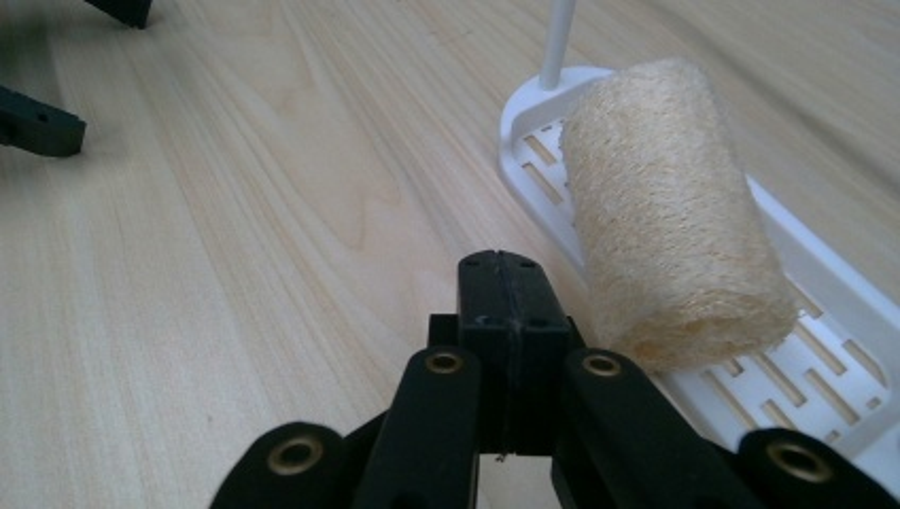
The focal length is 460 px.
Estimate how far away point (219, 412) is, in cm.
14.2
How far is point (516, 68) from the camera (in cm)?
20.9
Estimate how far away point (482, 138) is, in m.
0.190
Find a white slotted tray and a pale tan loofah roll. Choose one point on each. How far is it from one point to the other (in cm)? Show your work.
White slotted tray: at (814, 387), depth ~ 13.9 cm
Pale tan loofah roll: at (693, 304), depth ~ 10.6 cm
Offset across the image ~ 6.2 cm
Depth offset = 13.9 - 10.6 = 3.3 cm
Total distance = sqrt(offset across the image**2 + depth offset**2) = sqrt(6.2**2 + 3.3**2) = 7.0 cm
